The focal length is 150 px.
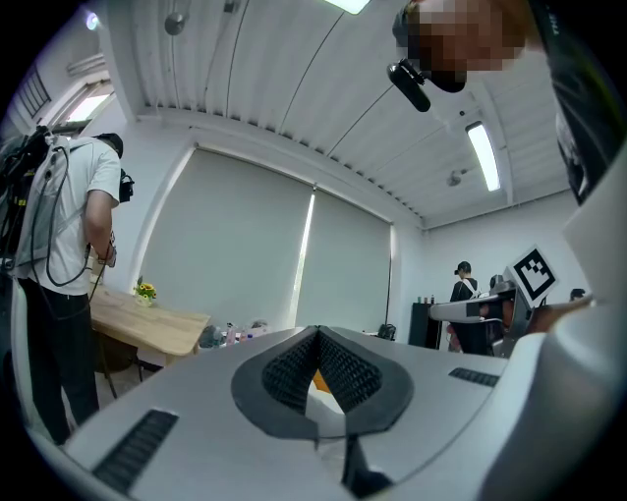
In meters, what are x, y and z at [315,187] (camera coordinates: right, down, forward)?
(0.034, -0.935, 2.083)

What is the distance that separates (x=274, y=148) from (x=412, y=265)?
118.23 inches

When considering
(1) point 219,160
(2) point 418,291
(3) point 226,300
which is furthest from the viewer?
(2) point 418,291

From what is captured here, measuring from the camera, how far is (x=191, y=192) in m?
1.359

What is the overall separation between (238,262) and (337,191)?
1.676 m

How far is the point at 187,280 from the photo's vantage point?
48.80 inches

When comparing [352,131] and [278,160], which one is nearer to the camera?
[352,131]

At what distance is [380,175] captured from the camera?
2047mm

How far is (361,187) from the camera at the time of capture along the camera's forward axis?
2.120m

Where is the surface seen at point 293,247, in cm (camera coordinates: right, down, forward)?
(-25.2, -4.3, 183.5)

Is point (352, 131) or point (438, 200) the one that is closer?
point (352, 131)

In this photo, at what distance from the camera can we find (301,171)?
1890 millimetres

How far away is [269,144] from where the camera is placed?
158.2 cm

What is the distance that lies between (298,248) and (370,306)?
1485 millimetres

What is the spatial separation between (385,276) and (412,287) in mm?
604

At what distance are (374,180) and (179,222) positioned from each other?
2.736 metres

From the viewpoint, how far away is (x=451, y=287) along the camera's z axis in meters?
2.172

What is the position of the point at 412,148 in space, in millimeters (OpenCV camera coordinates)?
(1234, -1292, 1442)

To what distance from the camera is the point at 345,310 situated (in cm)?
197.7

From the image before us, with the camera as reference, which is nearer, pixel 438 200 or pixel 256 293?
pixel 256 293

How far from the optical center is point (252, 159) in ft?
5.464

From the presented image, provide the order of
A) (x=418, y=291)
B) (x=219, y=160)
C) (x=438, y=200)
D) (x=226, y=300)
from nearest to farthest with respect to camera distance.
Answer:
(x=226, y=300) < (x=219, y=160) < (x=438, y=200) < (x=418, y=291)

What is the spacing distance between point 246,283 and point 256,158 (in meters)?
1.549
